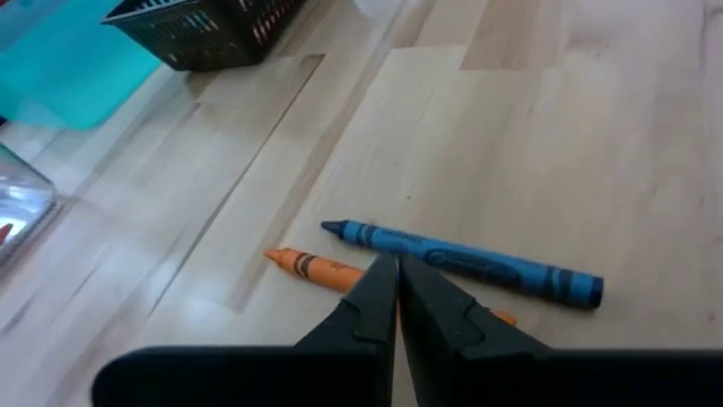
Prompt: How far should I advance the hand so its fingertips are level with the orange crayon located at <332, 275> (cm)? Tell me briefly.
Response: 1.2 cm along the approach axis.

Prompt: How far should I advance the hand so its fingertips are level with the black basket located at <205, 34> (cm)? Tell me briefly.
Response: 15.3 cm along the approach axis.

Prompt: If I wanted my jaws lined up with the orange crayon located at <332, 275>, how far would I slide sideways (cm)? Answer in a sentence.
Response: It comes to 2.1 cm left.

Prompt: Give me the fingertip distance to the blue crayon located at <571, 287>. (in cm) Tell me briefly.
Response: Around 4.6 cm to the blue crayon located at <571, 287>.

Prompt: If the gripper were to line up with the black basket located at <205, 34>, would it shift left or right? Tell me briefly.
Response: Left, no doubt.

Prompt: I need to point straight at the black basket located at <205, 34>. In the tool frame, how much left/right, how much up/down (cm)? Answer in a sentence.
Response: In the gripper frame, pointing the fingers straight at the black basket located at <205, 34> calls for a shift of 11.0 cm left and 7.9 cm up.

